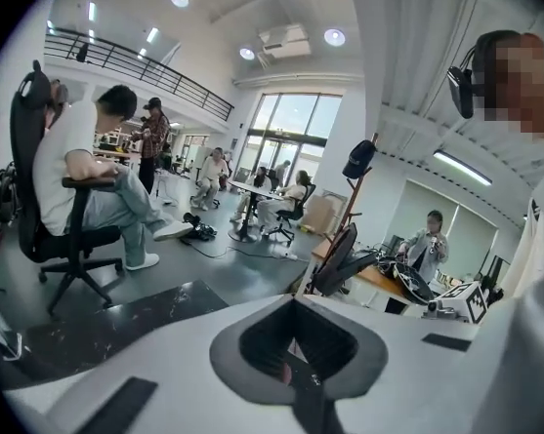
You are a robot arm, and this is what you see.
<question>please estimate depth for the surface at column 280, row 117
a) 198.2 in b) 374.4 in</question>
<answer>a)</answer>
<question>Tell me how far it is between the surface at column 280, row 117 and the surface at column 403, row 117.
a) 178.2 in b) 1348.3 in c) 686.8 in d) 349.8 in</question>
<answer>a)</answer>
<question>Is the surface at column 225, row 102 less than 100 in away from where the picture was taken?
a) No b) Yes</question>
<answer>a)</answer>
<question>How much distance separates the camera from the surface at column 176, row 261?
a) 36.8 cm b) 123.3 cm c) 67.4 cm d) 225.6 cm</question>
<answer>b)</answer>
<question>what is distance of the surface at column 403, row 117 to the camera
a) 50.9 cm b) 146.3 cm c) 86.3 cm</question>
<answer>b)</answer>
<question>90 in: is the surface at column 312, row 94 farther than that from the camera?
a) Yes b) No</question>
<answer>a)</answer>
